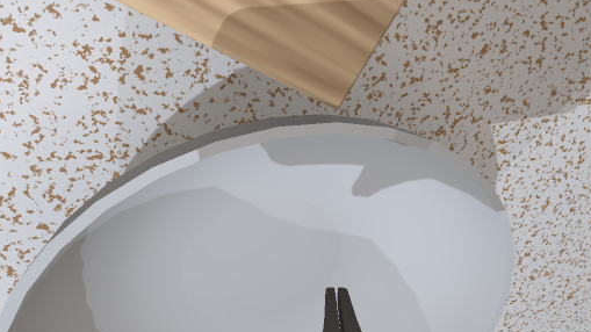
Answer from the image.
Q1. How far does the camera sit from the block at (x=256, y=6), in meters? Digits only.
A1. 0.085

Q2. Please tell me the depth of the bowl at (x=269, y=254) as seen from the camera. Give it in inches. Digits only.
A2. 6.9

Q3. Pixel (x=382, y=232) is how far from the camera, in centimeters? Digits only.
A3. 18.2

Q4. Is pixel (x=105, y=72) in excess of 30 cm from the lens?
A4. No.

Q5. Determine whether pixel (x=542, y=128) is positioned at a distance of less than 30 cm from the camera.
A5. Yes.

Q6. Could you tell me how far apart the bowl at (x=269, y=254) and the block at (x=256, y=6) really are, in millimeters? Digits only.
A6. 114

